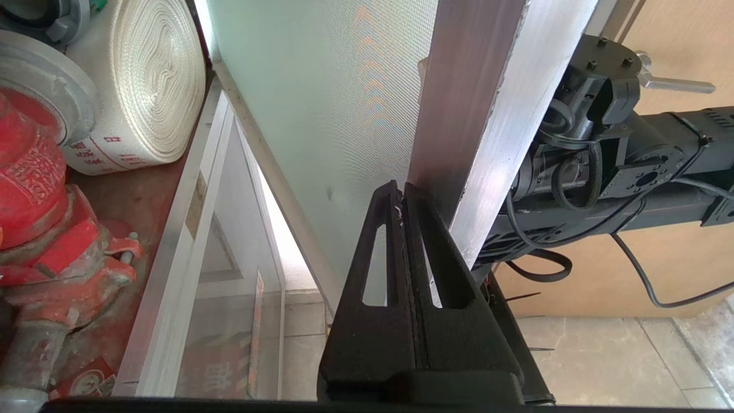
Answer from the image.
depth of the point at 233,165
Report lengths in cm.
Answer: 69.0 centimeters from the camera.
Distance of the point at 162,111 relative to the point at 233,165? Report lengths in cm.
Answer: Close to 18.9 centimeters.
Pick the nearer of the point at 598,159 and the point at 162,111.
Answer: That would be the point at 598,159.
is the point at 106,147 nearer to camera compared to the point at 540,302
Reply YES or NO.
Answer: YES
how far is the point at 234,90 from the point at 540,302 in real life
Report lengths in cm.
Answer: That's roughly 124.8 centimeters.
